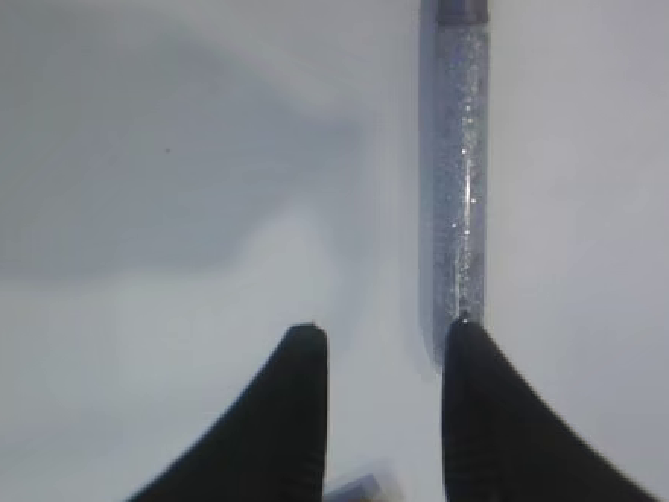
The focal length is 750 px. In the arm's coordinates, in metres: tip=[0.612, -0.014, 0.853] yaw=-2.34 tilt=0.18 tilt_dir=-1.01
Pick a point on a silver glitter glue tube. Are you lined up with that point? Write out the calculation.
Silver glitter glue tube: at (458, 116)
Spot straight below the gripper: (369, 236)
Offset right in the image ≈ 0.022 m
Offset up in the image ≈ 0.034 m
Image right, in the arm's axes = (cos(yaw), sin(yaw)) = (cos(-2.34), sin(-2.34)) = (-0.696, -0.718)
Image up, in the arm's axes = (-sin(yaw), cos(yaw)) = (0.718, -0.696)
Move = offset right × image right + offset up × image up = 0.022 × (-0.696, -0.718) + 0.034 × (0.718, -0.696) = (0.009, -0.039) m
Target = tip + move = (0.612, -0.014) + (0.009, -0.039) = (0.621, -0.053) m
Length of the move = √(0.009² + (-0.039)²) = 0.040 m
Lined up (within 0.02 m)? 0.040 ≥ 0.02, so no
